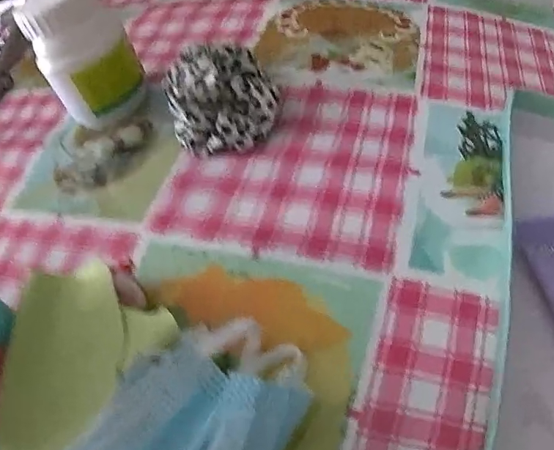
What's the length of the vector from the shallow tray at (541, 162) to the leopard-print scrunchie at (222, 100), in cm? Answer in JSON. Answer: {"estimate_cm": 17.4}
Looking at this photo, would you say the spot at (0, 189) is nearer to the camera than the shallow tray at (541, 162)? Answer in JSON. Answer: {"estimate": false}
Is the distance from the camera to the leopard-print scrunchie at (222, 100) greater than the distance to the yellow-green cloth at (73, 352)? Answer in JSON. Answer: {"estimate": true}
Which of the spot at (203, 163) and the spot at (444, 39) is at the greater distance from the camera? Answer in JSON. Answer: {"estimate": "spot at (444, 39)"}
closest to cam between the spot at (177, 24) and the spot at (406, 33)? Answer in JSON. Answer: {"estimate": "spot at (406, 33)"}
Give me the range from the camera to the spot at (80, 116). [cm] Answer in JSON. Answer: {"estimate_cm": 27.5}
